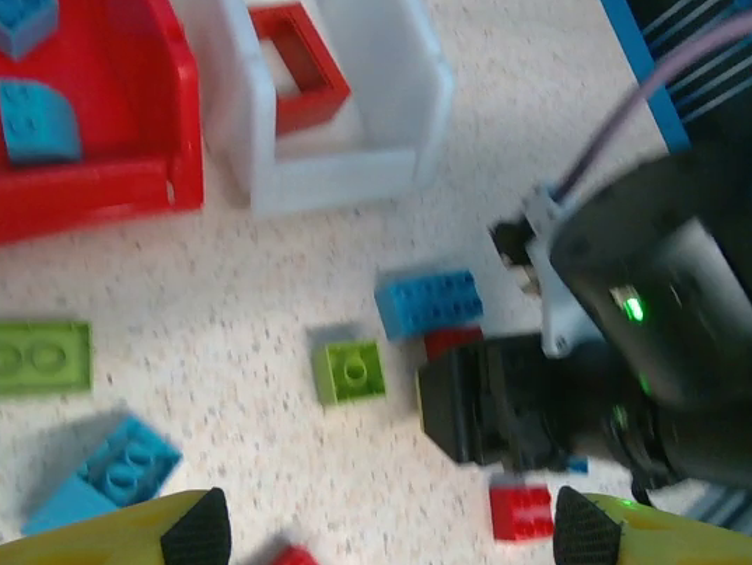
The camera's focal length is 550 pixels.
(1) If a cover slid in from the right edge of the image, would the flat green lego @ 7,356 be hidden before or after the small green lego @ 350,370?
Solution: after
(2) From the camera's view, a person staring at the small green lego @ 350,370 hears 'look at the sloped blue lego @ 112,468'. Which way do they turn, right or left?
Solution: left
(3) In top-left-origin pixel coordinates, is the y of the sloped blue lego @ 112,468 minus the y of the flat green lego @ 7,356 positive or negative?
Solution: positive
